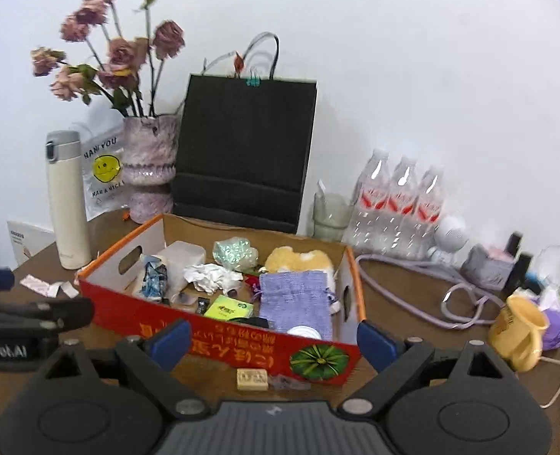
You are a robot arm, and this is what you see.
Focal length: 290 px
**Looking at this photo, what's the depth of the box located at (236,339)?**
The box located at (236,339) is at a depth of 0.260 m.

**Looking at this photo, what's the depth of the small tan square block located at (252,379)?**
The small tan square block located at (252,379) is at a depth of 0.261 m.

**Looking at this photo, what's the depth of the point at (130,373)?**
The point at (130,373) is at a depth of 0.064 m.

